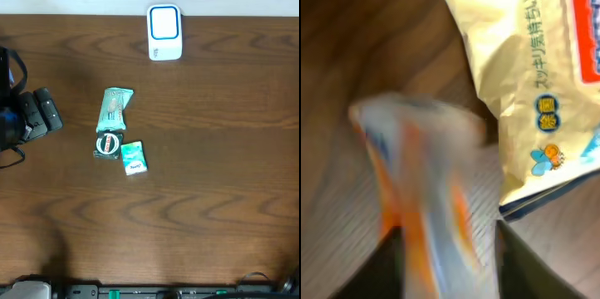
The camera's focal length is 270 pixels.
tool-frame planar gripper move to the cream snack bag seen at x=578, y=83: Right by 0.068 m; up by 0.045 m.
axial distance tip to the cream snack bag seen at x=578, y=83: 0.065 m.
